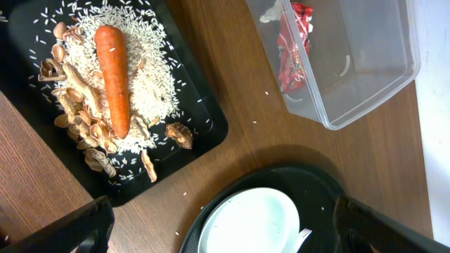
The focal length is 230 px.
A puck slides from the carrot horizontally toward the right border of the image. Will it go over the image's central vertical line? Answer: Yes
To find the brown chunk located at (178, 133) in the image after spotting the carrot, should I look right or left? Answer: Right
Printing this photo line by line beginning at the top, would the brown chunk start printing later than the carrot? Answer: Yes
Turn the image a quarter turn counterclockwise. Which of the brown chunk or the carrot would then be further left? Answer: The carrot
